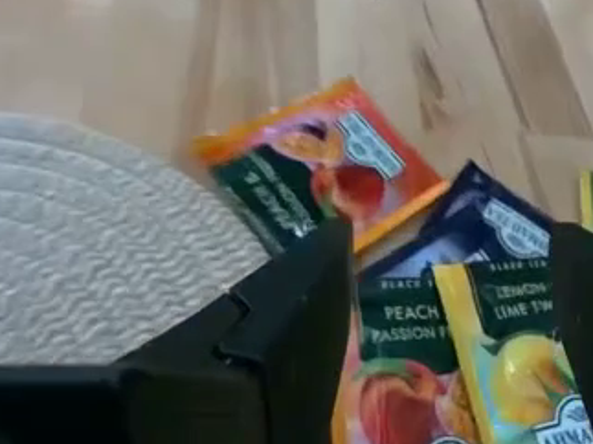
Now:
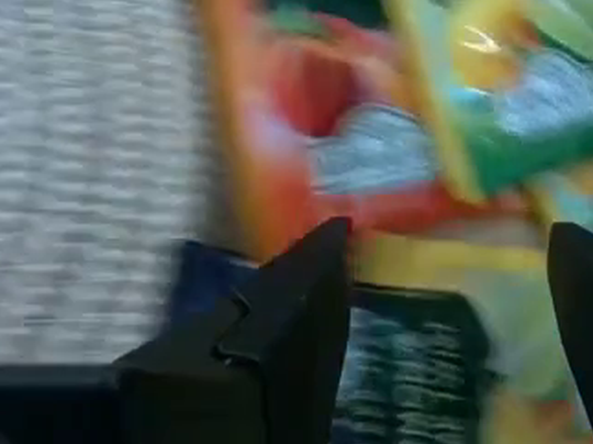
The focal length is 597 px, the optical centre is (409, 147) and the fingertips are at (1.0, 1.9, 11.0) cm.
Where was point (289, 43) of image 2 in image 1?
[384, 383]
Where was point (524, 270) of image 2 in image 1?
out of view
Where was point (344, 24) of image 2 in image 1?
[423, 370]
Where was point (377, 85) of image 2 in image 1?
[445, 420]
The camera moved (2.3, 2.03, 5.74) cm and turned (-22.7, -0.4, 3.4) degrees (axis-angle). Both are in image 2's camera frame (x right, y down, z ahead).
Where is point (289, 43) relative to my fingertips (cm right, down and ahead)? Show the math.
Same point in image 1: (384, 383)
Lens distortion: small
Without the rotation = (384, 383) rotated by (22.7, 0.4, -3.4) degrees = (396, 136)
Disparity in x = 396 − 289 = 107 px
Pixels from centre = 396 − 409 = -13 px
Depth = (focal length × move right − pixels from centre × move ahead) / disparity = (597 × 2.3 − (-13) × 5.74) / 107 = (1373.1 − (-74.62)) / 107 = 1447.72 / 107 = 13.5 cm
Right of the camera = (x − centre x) × depth / focal length = (289 − 409) × 13.5 / 597 = -2.7 cm
Down from the camera = (y − centre y) × depth / focal length = (43 − 147) × 13.5 / 597 = -2.4 cm
From the fingertips = (right, down, depth) − fingertips = (-2.7, -2.4, 13.5) − (1.0, 1.9, 11.0) = (-3.7, -4.3, 2.5) cm
Between the fingers? no
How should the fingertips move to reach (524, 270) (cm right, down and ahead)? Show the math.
Same point in image 1: out of view, so can't triangulate
Depth ≈ 13.5 cm
Right of the camera = (x − centre x) × depth / focal length = (524 − 409) × 13.5 / 597 = 2.6 cm
Down from the camera = (y − centre y) × depth / focal length = (270 − 147) × 13.5 / 597 = 2.8 cm
From the fingertips = (right, down, depth) − fingertips = (2.6, 2.8, 13.5) − (1.0, 1.9, 11.0) = (1.6, 0.9, 2.5) cm
Between the fingers? no
